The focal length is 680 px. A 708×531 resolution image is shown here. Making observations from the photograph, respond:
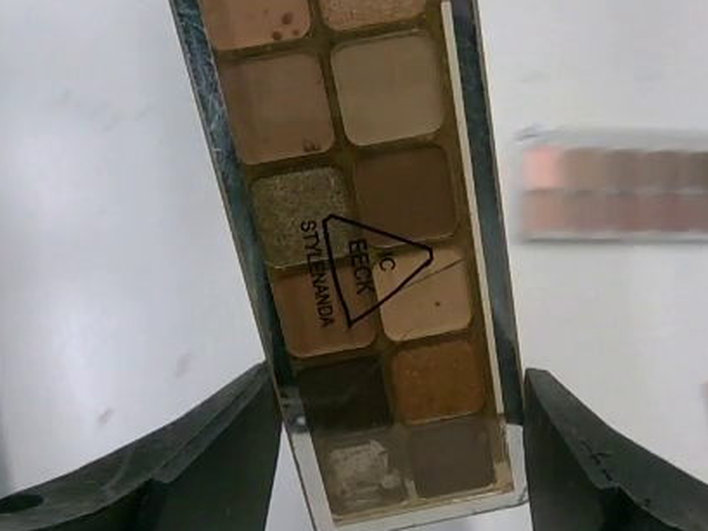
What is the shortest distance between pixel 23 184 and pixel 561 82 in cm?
25.4

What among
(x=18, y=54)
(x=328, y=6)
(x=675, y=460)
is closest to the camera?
(x=328, y=6)

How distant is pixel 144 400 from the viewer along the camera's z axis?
312mm

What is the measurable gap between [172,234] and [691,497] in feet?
0.909

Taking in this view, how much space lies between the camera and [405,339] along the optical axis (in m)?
0.132

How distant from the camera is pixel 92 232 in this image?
0.321 m

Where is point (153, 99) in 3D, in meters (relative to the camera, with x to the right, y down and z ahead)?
(-0.091, -0.076, 0.327)

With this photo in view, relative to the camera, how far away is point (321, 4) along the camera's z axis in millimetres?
117

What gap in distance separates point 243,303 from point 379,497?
186 millimetres

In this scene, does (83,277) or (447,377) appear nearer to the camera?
(447,377)

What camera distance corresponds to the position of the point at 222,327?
31.5 centimetres

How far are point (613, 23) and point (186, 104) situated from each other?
0.209 metres

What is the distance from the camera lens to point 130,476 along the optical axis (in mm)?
88

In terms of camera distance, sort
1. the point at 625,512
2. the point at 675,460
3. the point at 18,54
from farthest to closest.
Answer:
1. the point at 18,54
2. the point at 675,460
3. the point at 625,512

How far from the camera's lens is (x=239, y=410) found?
116mm

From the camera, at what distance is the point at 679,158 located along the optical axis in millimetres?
317

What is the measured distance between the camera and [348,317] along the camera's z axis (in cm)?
13.2

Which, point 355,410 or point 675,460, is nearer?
point 355,410

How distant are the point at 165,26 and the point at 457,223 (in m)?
0.252

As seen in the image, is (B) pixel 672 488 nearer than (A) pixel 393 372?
Yes

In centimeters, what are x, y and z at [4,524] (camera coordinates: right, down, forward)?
(-3.3, 2.4, 6.6)

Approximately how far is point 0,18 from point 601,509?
0.349 metres

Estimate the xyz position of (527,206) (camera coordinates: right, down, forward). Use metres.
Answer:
(0.082, -0.028, 0.315)
